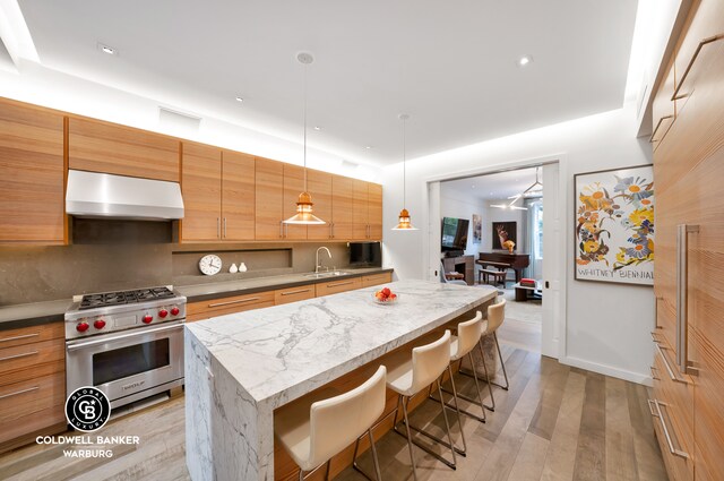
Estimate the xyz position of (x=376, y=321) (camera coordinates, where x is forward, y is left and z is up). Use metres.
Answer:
(1.71, -0.09, -0.53)

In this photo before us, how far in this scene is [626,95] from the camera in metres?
2.50

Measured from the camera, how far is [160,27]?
1.66m

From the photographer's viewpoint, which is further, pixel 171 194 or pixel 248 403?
pixel 171 194

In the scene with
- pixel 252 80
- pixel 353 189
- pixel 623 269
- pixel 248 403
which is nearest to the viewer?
pixel 248 403

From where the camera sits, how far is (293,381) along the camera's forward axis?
3.24 ft

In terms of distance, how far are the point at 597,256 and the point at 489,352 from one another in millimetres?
1525

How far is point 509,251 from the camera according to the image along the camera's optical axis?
7.98m

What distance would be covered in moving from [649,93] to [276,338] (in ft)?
9.20

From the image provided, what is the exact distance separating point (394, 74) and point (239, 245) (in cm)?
257

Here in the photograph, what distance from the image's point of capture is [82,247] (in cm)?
236

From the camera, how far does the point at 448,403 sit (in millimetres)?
2277

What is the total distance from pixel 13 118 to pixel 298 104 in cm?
204

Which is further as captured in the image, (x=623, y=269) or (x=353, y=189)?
(x=353, y=189)

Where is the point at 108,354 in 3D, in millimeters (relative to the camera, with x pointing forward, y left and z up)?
(2047, 1970, -886)

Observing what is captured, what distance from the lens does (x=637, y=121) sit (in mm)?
2373

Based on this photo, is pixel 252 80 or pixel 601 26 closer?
pixel 601 26

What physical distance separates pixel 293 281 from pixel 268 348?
1988 mm

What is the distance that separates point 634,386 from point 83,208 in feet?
16.5

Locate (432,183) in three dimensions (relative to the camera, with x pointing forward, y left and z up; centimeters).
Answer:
(426, -114, 91)

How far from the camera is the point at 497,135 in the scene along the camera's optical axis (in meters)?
3.35

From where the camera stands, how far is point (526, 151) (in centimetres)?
326

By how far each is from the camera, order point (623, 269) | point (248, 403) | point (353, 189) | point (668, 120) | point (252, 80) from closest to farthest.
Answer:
1. point (248, 403)
2. point (668, 120)
3. point (252, 80)
4. point (623, 269)
5. point (353, 189)
